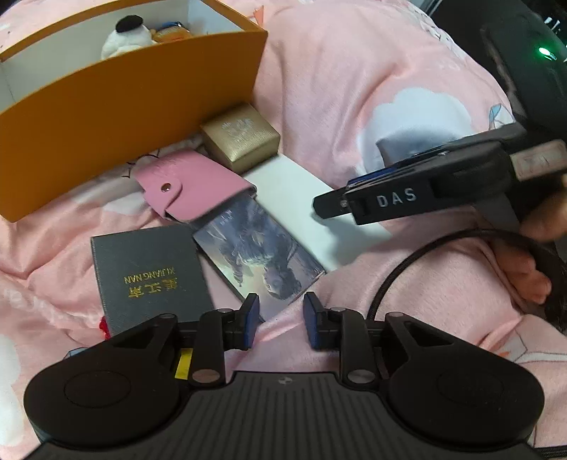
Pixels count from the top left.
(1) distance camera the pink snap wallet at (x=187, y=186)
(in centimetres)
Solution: 20.9 centimetres.
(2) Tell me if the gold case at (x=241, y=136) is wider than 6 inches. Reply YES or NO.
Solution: NO.
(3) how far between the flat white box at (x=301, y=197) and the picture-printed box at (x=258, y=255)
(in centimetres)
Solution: 7.4 centimetres.
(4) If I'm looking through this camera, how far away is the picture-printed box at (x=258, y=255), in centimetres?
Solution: 19.1 centimetres.
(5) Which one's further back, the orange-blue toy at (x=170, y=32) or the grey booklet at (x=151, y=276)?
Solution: The orange-blue toy.
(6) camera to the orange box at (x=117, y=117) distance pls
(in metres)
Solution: 0.164 metres.
